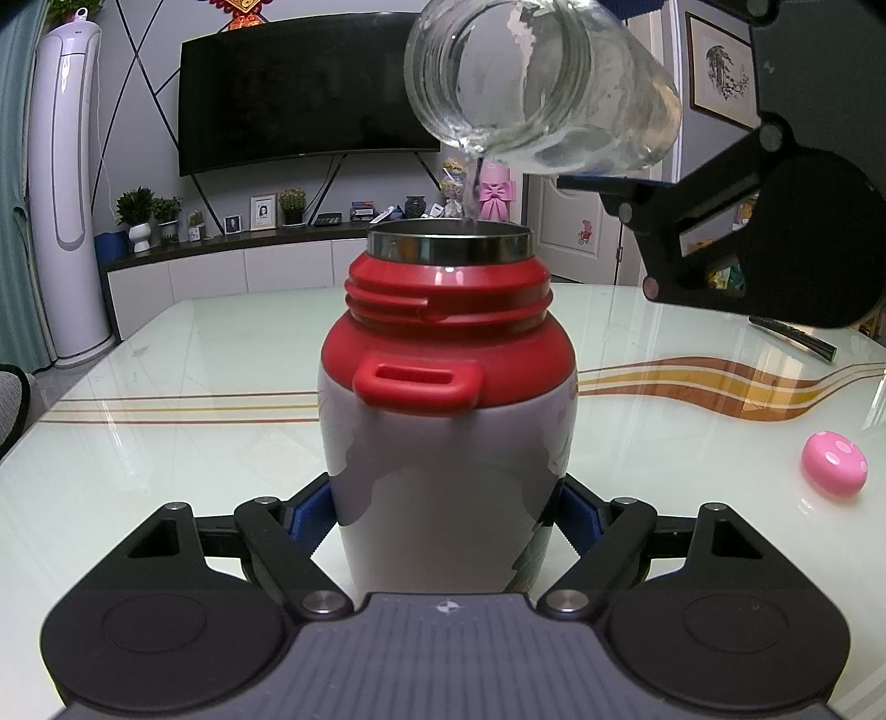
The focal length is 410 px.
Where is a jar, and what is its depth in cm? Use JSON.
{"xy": [447, 383], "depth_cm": 8.2}
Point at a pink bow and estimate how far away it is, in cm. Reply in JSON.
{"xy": [493, 193], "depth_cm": 155.5}
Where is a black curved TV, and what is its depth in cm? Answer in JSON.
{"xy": [305, 86], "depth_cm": 129.3}
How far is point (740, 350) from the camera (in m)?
0.400
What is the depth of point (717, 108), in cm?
151.4
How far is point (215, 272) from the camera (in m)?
1.433
